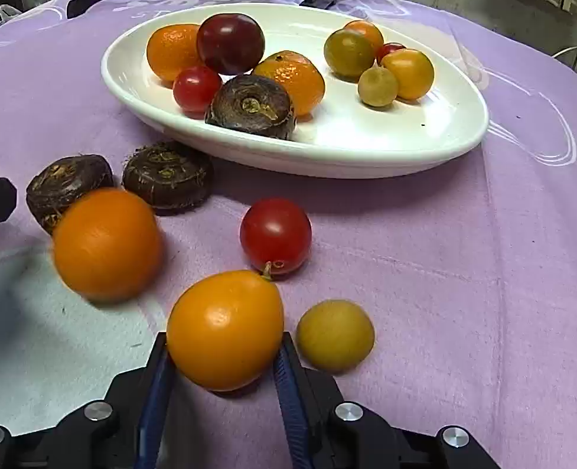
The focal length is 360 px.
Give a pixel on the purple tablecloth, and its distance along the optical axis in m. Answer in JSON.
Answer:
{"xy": [488, 291], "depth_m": 0.153}

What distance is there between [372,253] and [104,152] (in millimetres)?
155

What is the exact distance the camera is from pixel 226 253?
0.503 ft

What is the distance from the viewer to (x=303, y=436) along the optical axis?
0.241 ft

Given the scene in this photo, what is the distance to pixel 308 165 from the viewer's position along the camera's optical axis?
145 mm

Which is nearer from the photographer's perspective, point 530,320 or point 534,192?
point 530,320

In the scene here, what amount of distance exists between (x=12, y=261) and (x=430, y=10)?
546mm

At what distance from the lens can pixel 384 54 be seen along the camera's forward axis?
254 mm

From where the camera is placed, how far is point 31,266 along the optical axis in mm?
137

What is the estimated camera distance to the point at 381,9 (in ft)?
1.318

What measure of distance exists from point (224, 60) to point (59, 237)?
0.411ft

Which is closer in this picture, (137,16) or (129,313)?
(129,313)

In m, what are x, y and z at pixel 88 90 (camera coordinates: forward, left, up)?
(0.234, 0.149, 0.114)

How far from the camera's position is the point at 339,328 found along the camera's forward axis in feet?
0.380

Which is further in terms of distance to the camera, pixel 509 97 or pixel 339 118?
pixel 509 97

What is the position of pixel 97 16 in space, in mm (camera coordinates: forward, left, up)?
(354, 226, 283)

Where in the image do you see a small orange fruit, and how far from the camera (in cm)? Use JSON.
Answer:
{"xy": [224, 329], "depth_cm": 9.7}

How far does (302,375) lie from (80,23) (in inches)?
18.40

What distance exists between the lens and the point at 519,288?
0.155m
